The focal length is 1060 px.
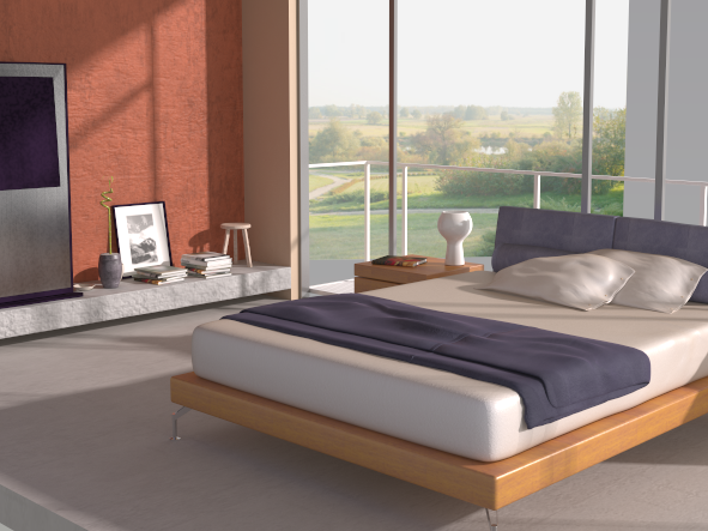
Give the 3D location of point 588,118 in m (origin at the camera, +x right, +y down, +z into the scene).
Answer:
(1.47, -0.92, 6.54)

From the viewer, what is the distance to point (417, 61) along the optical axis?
25.2 meters

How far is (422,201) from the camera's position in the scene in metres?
25.7

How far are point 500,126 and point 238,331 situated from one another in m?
21.4

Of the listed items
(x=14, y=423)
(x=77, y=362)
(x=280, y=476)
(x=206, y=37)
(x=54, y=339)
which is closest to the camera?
(x=280, y=476)

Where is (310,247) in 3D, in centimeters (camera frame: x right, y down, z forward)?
(-103, -44, 2568)

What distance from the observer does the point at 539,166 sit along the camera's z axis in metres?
25.9

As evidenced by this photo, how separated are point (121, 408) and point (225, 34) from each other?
3878 millimetres

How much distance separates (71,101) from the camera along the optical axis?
7.68 metres

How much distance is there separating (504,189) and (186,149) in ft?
59.7

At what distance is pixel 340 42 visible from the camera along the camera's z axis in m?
25.0

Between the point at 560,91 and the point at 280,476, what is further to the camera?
the point at 560,91

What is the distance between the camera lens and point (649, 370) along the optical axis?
452 centimetres

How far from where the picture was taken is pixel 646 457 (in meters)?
4.88

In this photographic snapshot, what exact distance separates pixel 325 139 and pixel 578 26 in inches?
265

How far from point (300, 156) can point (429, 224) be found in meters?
17.5

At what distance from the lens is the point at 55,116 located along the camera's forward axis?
23.5 feet

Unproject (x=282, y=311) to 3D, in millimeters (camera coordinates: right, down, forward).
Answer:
(-347, 219, 5191)

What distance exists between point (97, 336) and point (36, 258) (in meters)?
0.69

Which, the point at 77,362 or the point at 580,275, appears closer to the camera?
the point at 580,275

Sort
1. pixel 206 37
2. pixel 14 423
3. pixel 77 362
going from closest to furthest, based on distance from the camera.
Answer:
pixel 14 423
pixel 77 362
pixel 206 37

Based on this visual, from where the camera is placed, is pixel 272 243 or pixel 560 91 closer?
pixel 272 243

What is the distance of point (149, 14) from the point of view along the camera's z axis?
804 cm
